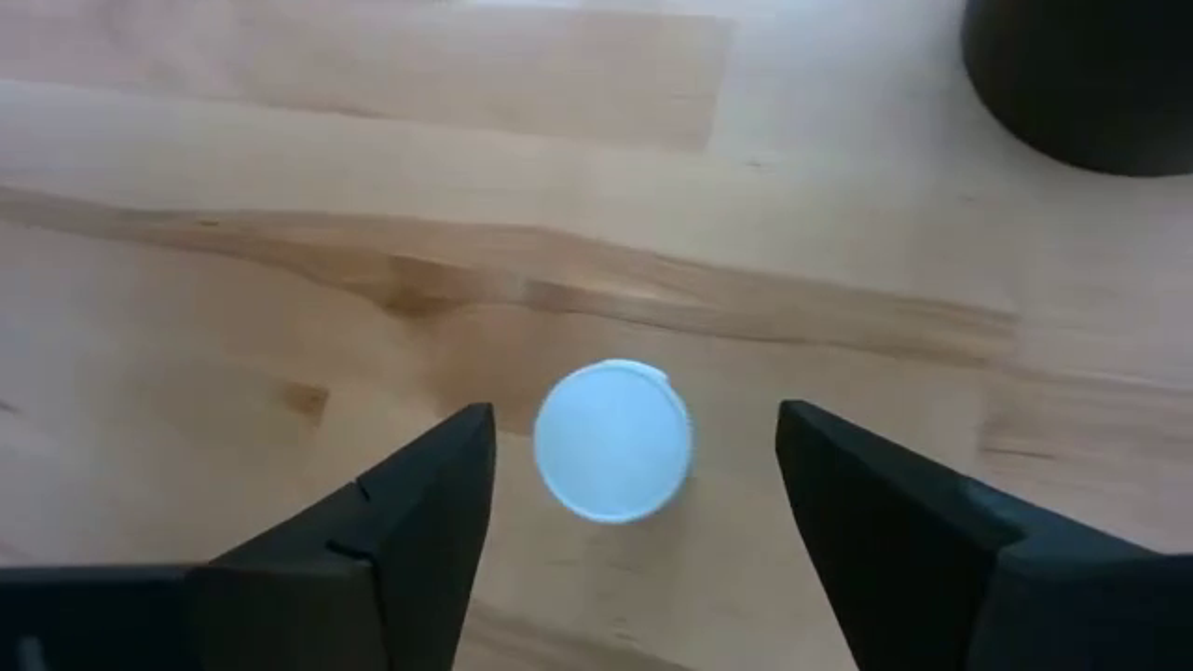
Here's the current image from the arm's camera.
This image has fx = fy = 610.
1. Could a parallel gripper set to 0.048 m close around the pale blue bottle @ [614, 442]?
Yes.
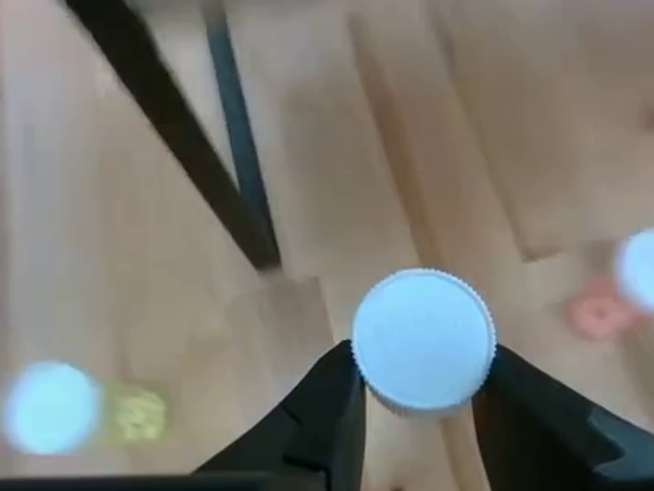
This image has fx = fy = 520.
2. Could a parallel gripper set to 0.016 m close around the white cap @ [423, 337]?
No.
